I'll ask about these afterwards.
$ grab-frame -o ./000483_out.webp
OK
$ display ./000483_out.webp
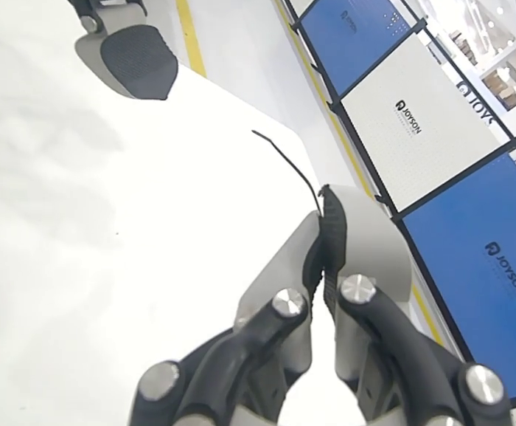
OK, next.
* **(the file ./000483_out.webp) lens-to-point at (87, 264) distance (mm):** 314
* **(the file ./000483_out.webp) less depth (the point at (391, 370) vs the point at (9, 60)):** point at (391, 370)
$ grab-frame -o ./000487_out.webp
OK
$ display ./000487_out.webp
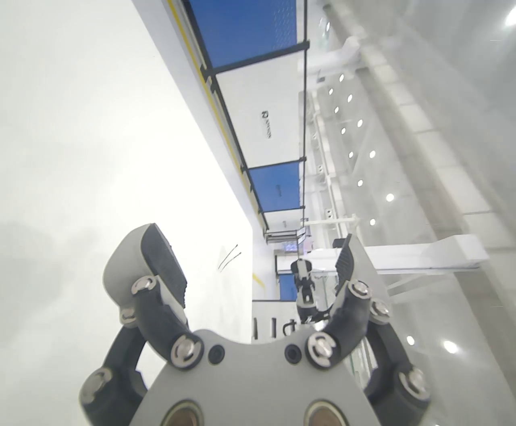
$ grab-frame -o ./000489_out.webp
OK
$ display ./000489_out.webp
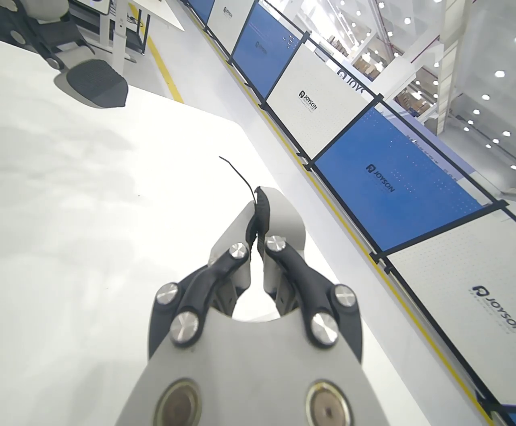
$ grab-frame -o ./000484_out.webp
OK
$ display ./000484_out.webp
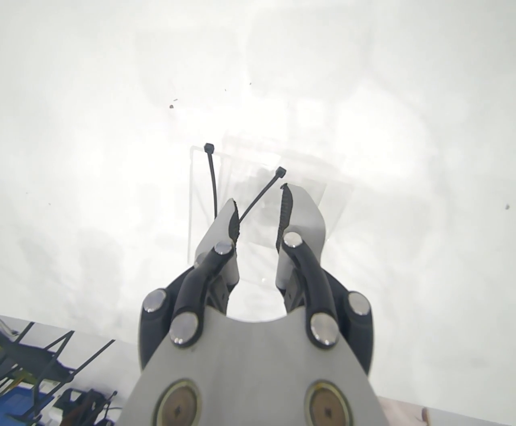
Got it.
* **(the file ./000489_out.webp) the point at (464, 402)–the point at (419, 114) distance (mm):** 4638
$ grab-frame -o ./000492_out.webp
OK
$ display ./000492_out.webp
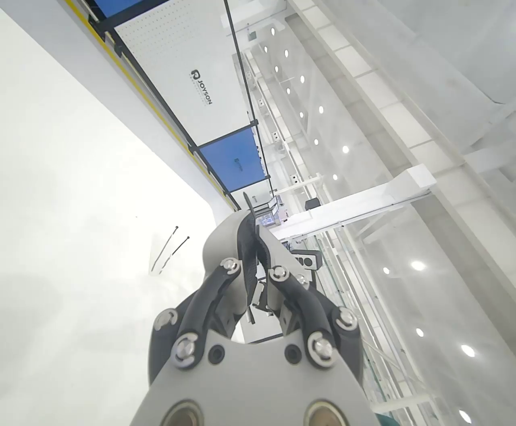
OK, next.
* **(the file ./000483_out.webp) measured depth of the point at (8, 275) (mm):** 282
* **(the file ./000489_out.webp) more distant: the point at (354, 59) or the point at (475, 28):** point at (354, 59)
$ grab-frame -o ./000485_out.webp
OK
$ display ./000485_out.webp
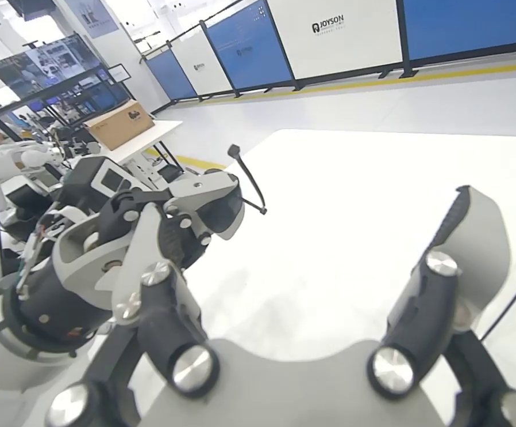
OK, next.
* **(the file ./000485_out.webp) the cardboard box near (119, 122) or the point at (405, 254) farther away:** cardboard box near (119, 122)
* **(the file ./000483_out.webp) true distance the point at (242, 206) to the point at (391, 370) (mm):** 393
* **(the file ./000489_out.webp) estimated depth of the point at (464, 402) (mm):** 1227
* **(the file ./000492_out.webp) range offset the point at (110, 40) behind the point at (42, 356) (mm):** 1105
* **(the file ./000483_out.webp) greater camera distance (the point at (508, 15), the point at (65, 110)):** point at (508, 15)
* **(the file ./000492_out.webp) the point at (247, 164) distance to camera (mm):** 2425
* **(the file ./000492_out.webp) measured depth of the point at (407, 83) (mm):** 3293
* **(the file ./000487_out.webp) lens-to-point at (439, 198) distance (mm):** 3312
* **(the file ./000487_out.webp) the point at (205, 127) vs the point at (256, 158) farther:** point at (256, 158)
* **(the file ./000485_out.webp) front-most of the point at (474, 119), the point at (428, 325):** point at (428, 325)
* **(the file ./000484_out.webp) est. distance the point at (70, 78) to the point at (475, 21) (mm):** 244
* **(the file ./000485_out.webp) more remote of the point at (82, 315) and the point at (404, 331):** point at (82, 315)
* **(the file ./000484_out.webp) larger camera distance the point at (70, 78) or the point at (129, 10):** point at (70, 78)
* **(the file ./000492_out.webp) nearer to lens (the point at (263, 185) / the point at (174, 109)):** point at (174, 109)
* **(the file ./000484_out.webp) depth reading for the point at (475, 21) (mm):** 79
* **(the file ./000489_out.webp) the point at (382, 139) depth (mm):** 1707
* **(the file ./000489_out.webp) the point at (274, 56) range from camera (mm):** 2496
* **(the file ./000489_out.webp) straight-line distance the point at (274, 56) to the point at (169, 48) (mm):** 1332
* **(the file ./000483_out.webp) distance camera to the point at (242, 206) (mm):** 456
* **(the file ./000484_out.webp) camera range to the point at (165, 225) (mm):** 177
